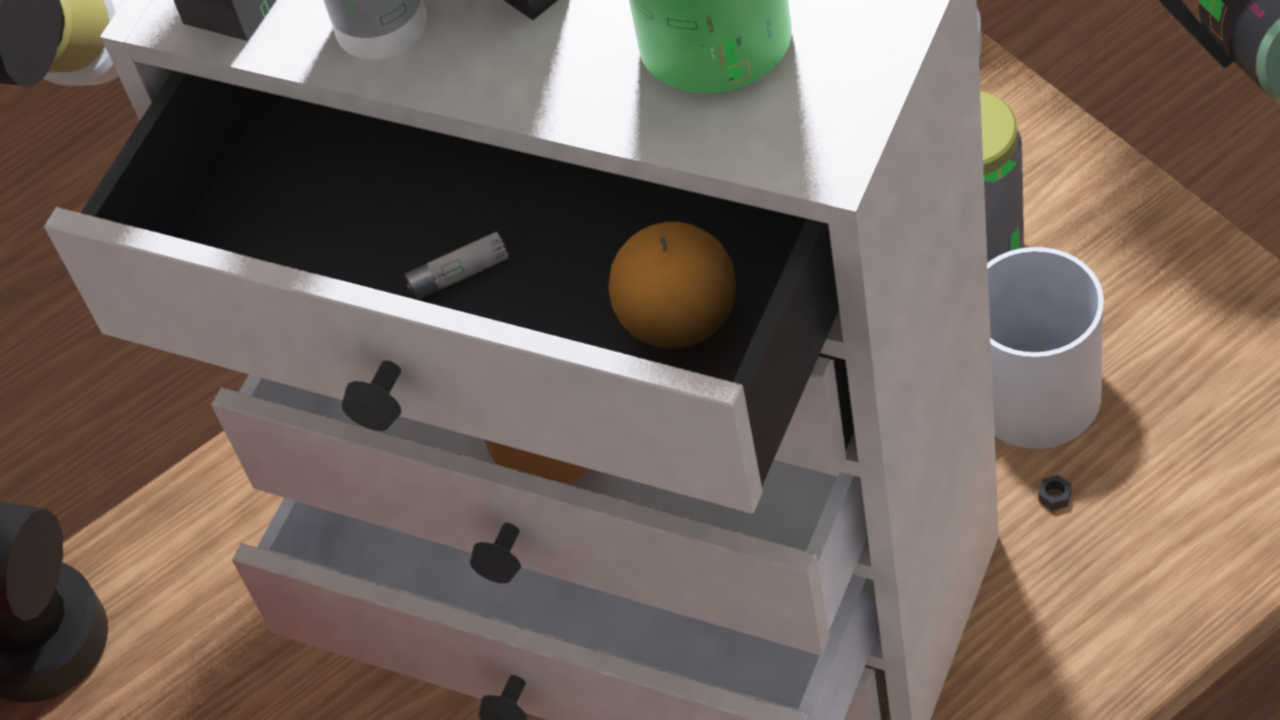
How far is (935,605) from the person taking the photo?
4.762 ft

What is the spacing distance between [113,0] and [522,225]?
44.0 cm

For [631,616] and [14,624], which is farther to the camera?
[14,624]

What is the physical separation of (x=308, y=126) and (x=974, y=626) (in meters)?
0.552

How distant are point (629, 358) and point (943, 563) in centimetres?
43.7

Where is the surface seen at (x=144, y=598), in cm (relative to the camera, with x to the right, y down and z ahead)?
(-33.2, 16.0, 165.5)

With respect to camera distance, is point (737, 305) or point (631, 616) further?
point (631, 616)

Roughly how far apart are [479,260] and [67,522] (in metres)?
1.595

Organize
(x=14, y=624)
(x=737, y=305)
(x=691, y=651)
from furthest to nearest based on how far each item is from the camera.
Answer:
(x=14, y=624) > (x=691, y=651) > (x=737, y=305)

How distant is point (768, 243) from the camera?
3.935 feet

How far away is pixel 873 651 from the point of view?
1.423 metres

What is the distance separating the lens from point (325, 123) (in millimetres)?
1285

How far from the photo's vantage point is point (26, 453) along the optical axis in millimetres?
2748

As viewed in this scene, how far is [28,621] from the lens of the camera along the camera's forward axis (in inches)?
62.15

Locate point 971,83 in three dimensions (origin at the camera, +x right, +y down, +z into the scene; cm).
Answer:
(16.3, -13.6, 121.7)

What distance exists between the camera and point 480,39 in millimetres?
1163

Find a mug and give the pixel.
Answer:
[1044, 320]

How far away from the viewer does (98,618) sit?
1.623 metres
